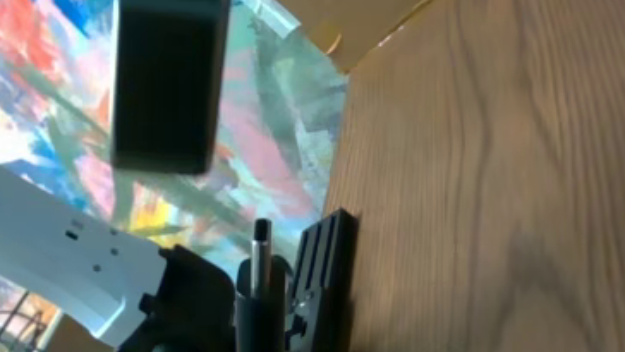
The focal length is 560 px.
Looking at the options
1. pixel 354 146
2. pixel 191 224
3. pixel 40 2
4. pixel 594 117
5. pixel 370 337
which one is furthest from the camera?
pixel 191 224

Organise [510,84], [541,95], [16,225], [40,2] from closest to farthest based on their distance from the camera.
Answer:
1. [16,225]
2. [541,95]
3. [510,84]
4. [40,2]

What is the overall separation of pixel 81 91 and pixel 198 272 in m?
0.753

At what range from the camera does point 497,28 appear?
60.2cm

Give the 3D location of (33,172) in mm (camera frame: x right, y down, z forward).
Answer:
(-623, -9, 1178)

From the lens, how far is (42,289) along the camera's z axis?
328 mm

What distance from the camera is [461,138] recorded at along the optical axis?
524mm

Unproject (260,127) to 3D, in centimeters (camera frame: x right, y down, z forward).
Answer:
(-9.6, -8.5, 99.4)

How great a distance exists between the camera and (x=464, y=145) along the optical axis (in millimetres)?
514

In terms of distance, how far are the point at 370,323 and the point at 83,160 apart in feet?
2.855

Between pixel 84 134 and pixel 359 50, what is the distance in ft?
1.895

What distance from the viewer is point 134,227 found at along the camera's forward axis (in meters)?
1.246

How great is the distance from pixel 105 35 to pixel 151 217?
443 mm

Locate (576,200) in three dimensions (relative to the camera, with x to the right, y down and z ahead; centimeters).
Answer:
(16.6, 1.6, 37.9)

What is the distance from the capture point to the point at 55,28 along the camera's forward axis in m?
0.923

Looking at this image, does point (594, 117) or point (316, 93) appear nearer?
point (594, 117)

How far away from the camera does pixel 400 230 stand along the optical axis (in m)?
0.504

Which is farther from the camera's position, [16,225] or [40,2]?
[40,2]

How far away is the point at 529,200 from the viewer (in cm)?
41.0

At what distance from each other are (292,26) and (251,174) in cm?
32.6

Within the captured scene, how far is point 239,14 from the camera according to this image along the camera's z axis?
0.856 meters

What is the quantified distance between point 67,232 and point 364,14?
0.597 metres

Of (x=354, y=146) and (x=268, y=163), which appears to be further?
(x=268, y=163)
